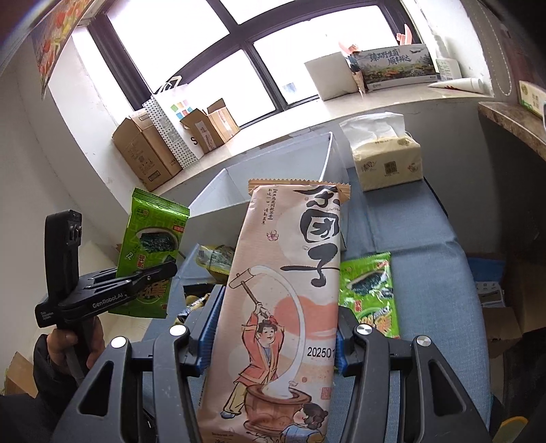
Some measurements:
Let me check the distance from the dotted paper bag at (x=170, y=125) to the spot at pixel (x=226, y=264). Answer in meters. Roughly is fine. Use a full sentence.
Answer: The distance separating the dotted paper bag at (x=170, y=125) and the spot at pixel (x=226, y=264) is roughly 0.79 m.
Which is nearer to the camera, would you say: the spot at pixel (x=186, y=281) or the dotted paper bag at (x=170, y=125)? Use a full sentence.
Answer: Depth-wise, of the spot at pixel (x=186, y=281) and the dotted paper bag at (x=170, y=125), the nearer is the spot at pixel (x=186, y=281).
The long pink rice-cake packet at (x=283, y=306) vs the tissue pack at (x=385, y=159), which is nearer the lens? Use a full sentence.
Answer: Of the long pink rice-cake packet at (x=283, y=306) and the tissue pack at (x=385, y=159), the lower depth value goes to the long pink rice-cake packet.
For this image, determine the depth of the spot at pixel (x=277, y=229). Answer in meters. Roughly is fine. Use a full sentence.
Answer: The camera sees the spot at pixel (x=277, y=229) at a depth of 0.11 m.
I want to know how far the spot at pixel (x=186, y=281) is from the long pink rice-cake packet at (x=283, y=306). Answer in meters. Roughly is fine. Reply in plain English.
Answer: Straight-line distance, the spot at pixel (x=186, y=281) to the long pink rice-cake packet at (x=283, y=306): 0.41 m.
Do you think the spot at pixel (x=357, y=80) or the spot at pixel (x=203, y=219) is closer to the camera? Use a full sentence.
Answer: Of the spot at pixel (x=357, y=80) and the spot at pixel (x=203, y=219), the one in front from the camera's view is the spot at pixel (x=203, y=219).
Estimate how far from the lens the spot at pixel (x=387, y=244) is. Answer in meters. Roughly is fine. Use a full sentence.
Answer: The camera is separated from the spot at pixel (x=387, y=244) by 0.27 m.
